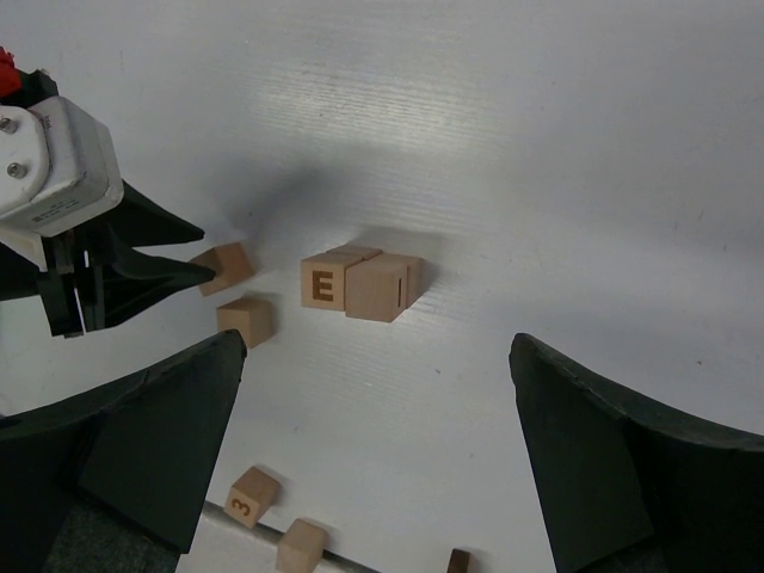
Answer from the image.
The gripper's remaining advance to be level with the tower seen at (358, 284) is 9.6 cm.
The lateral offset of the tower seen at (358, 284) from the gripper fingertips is 1.5 cm to the left.
